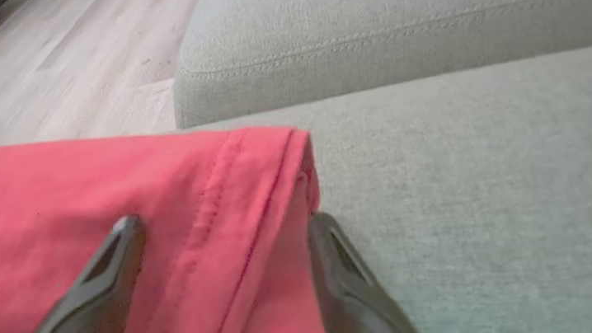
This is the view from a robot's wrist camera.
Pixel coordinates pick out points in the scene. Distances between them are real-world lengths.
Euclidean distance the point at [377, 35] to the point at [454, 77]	5.7 inches
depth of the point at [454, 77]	10.0 inches
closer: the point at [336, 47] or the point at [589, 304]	the point at [589, 304]
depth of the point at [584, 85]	8.4 inches
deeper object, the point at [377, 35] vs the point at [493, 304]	the point at [377, 35]
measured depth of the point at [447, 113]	8.6 inches
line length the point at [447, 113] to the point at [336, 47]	7.6 inches
